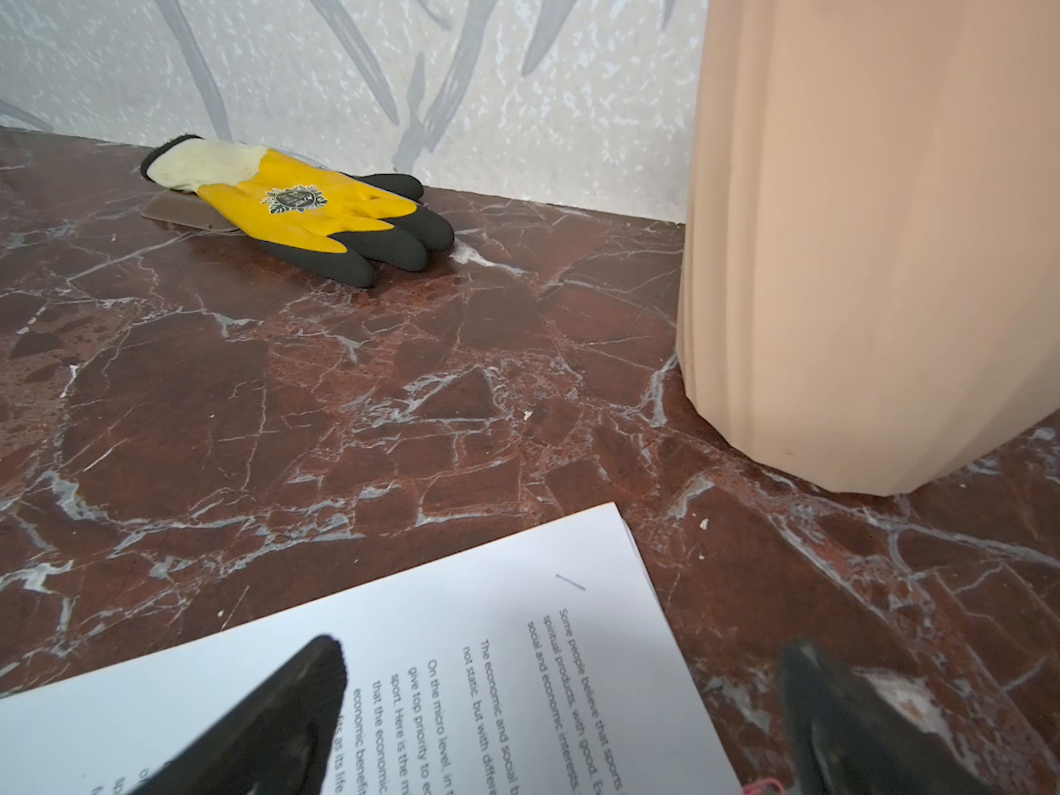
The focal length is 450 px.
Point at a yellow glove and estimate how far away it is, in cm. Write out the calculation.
Position in the image: (328, 219)
Edge pixels: (170, 188), (452, 244)
Apparent size = √((452 − 170)² + (244 − 188)²) = 288 px
Real size ≈ 23.1 cm
Depth = focal length × real size / apparent size = 450 × 23.1 / 288 = 36.1 cm
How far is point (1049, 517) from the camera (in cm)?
21.0
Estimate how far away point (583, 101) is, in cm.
38.3
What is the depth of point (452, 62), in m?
0.39
